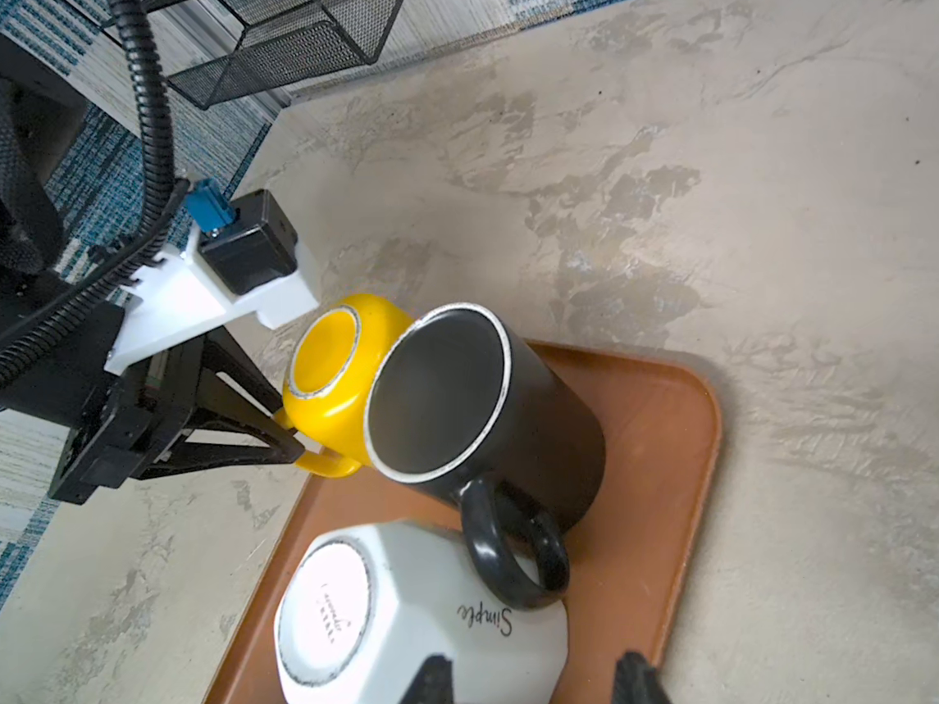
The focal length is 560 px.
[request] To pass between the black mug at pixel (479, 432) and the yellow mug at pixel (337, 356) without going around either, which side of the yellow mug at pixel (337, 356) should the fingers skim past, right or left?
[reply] right
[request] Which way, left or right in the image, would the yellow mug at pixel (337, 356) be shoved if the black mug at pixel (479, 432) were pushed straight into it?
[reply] left
